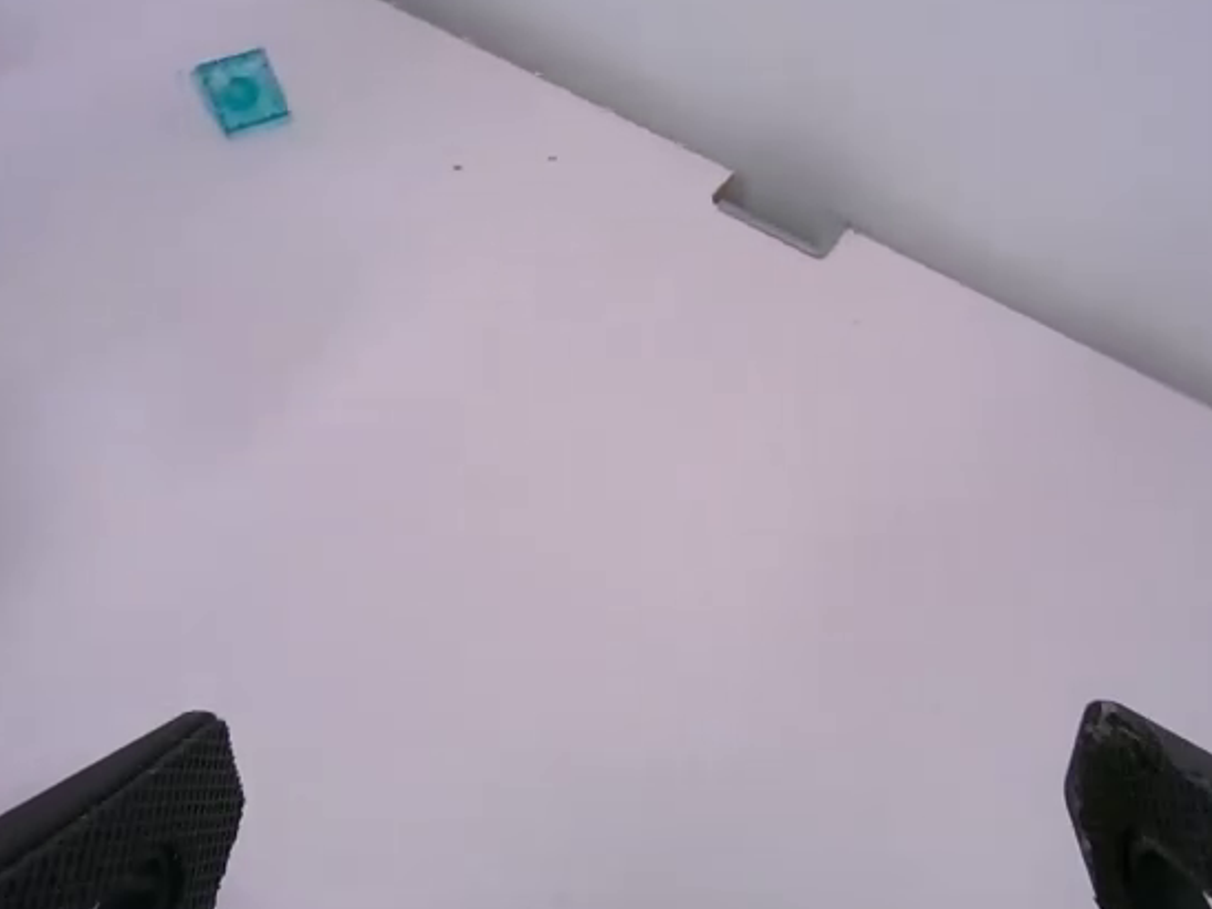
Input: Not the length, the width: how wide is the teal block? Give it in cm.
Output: Something like 3.4 centimeters.
